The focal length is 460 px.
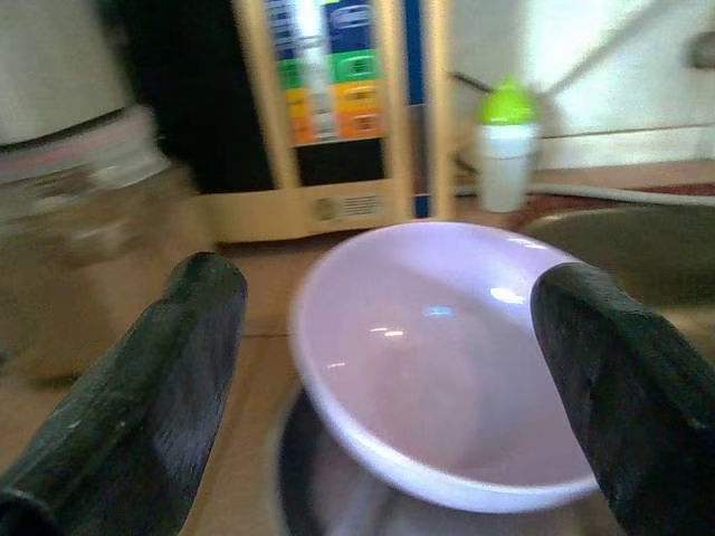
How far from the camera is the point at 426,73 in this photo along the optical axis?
30.4 centimetres

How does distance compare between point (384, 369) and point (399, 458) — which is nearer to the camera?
point (399, 458)

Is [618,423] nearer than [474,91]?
Yes

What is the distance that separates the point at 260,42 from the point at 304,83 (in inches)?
1.47

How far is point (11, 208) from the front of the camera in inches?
8.54

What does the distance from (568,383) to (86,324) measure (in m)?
0.250

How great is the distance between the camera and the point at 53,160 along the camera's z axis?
21.3 cm

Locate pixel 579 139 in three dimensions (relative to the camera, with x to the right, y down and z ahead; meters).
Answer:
(0.232, -0.137, 0.477)

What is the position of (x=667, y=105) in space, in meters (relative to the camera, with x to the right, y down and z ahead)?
(0.314, -0.167, 0.459)

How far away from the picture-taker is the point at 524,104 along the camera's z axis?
37.3 cm

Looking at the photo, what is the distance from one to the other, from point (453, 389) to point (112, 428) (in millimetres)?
194

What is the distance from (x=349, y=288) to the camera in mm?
218

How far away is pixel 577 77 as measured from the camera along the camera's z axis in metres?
0.448

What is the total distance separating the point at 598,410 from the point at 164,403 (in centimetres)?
6.9

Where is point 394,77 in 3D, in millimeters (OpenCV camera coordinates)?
(23, -129, 305)

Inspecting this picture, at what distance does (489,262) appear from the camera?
0.794 feet

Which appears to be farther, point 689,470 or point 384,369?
point 384,369

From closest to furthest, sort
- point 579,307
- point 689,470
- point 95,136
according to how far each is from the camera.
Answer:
point 689,470 < point 579,307 < point 95,136

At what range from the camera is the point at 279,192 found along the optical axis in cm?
35.0

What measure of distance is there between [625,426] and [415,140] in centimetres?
28.3

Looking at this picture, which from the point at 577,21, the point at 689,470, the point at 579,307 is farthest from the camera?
the point at 577,21

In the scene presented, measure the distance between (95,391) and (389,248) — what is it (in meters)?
0.188

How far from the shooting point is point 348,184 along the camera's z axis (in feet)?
1.131
